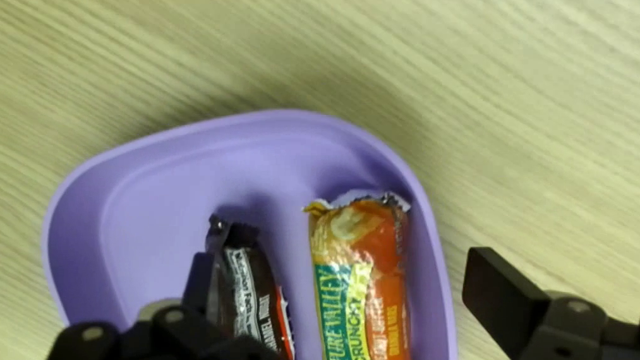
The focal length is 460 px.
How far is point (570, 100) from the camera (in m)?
0.181
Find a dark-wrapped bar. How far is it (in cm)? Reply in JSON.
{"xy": [250, 290], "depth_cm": 20.5}
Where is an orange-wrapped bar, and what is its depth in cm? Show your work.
Pixel: (360, 290)
Endpoints: (315, 281), (404, 280)
Size in the image = sqrt((404 - 315)^2 + (281 - 280)^2) = 89 px
Physical size ≈ 3.7 cm
Depth = focal length * physical size / size in the image = 460 * 3.7 / 89 = 19.1 cm
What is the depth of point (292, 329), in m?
0.228
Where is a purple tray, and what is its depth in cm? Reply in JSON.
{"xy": [150, 209], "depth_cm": 23.5}
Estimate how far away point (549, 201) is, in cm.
19.6
